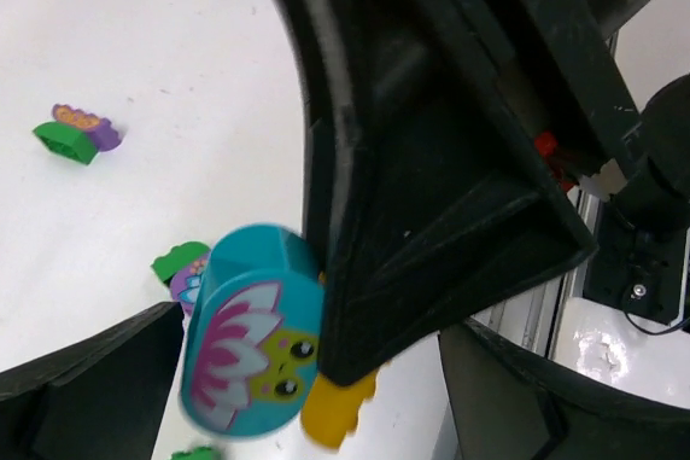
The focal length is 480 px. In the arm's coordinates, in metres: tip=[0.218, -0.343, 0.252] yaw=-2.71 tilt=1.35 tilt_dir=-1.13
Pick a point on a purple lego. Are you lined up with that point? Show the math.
Purple lego: pixel (100, 130)
Spot straight below the gripper: (307, 318)
Offset right in the image ≈ -0.223 m
Offset up in the image ≈ 0.264 m
Image right, in the arm's axes = (cos(yaw), sin(yaw)) = (cos(-2.71), sin(-2.71)) = (-0.908, -0.418)
Image up, in the arm's axes = (-sin(yaw), cos(yaw)) = (0.418, -0.908)
Move = offset right · image right + offset up · image up = -0.223 · (-0.908, -0.418) + 0.264 · (0.418, -0.908) = (0.313, -0.146) m
Goal = tip + move = (0.218, -0.343) + (0.313, -0.146) = (0.531, -0.489) m
Distance to move = √(0.313² + (-0.146)²) = 0.345 m
Lined up (within 0.02 m)? 0.345 ≥ 0.02, so no
